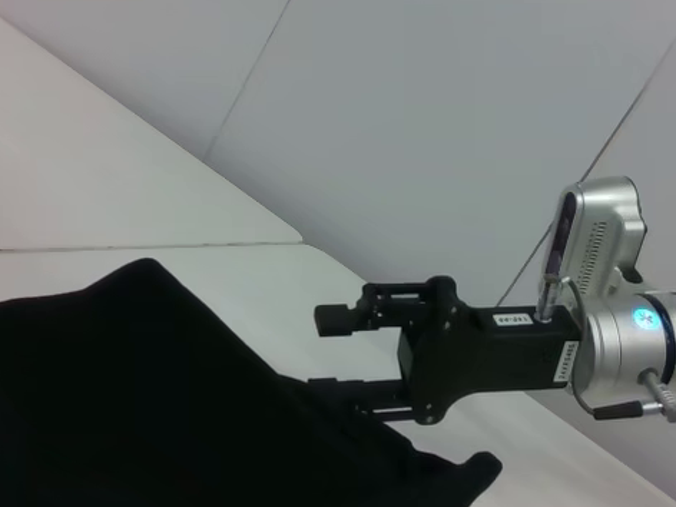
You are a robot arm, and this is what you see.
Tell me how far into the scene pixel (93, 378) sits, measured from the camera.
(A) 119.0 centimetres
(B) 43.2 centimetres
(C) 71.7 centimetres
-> (B) 43.2 centimetres
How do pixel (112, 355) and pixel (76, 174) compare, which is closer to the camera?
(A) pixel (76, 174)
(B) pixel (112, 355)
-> (B) pixel (112, 355)
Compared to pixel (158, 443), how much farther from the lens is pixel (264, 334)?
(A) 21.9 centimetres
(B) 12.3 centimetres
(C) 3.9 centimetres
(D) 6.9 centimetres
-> (A) 21.9 centimetres
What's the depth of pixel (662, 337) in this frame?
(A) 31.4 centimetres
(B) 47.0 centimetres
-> (B) 47.0 centimetres
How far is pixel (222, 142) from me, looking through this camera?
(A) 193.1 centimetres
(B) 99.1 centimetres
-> (B) 99.1 centimetres
